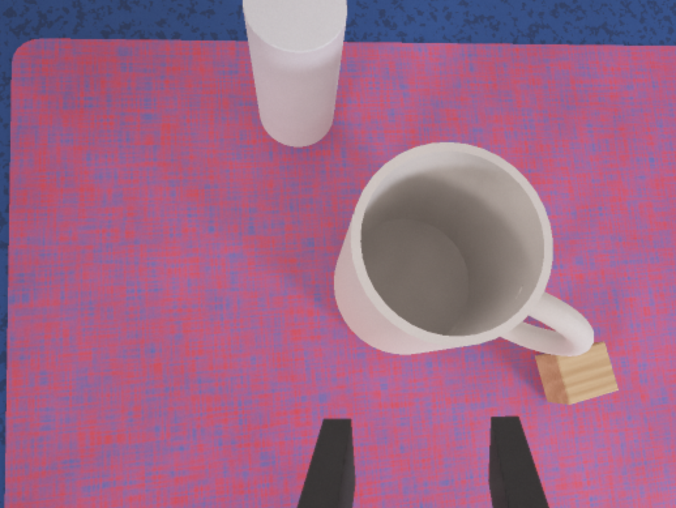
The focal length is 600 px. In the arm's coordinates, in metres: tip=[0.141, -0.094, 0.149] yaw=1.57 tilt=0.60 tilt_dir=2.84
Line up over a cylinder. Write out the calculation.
Cylinder: pixel (295, 47)
Spot straight below the gripper: (361, 411)
Error right in the image ≈ -0.031 m
Error up in the image ≈ 0.124 m
Image right, in the arm's axes = (cos(yaw), sin(yaw)) = (cos(1.57), sin(1.57)) = (0.001, 1.000)
Image up, in the arm's axes = (-sin(yaw), cos(yaw)) = (-1.000, 0.001)
Move = error right · image right + error up · image up = -0.031 · (0.001, 1.000) + 0.124 · (-1.000, 0.001) = (-0.124, -0.031) m
Goal = tip + move = (0.141, -0.094) + (-0.124, -0.031) = (0.017, -0.125) m
Distance to move = √((-0.124)² + (-0.031)²) = 0.128 m
Lined up to begin with (within 0.02 m)? 0.128 ≥ 0.02, so no
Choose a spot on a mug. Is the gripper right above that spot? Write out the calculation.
Mug: pixel (452, 257)
Spot straight below the gripper: (361, 411)
Error right in the image ≈ 0.042 m
Error up in the image ≈ 0.070 m
Image right, in the arm's axes = (cos(yaw), sin(yaw)) = (cos(1.57), sin(1.57)) = (0.001, 1.000)
Image up, in the arm's axes = (-sin(yaw), cos(yaw)) = (-1.000, 0.001)
Move = error right · image right + error up · image up = 0.042 · (0.001, 1.000) + 0.070 · (-1.000, 0.001) = (-0.070, 0.042) m
Goal = tip + move = (0.141, -0.094) + (-0.070, 0.042) = (0.071, -0.052) m
Distance to move = √((-0.070)² + 0.042²) = 0.082 m
Lined up (within 0.02 m)? 0.082 ≥ 0.02, so no
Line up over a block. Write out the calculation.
Block: pixel (577, 375)
Spot straight below the gripper: (361, 411)
Error right in the image ≈ 0.092 m
Error up in the image ≈ 0.015 m
Image right, in the arm's axes = (cos(yaw), sin(yaw)) = (cos(1.57), sin(1.57)) = (0.001, 1.000)
Image up, in the arm's axes = (-sin(yaw), cos(yaw)) = (-1.000, 0.001)
Move = error right · image right + error up · image up = 0.092 · (0.001, 1.000) + 0.015 · (-1.000, 0.001) = (-0.015, 0.092) m
Goal = tip + move = (0.141, -0.094) + (-0.015, 0.092) = (0.126, -0.002) m
Distance to move = √((-0.015)² + 0.092²) = 0.093 m
Lined up to begin with (within 0.02 m)? 0.093 ≥ 0.02, so no
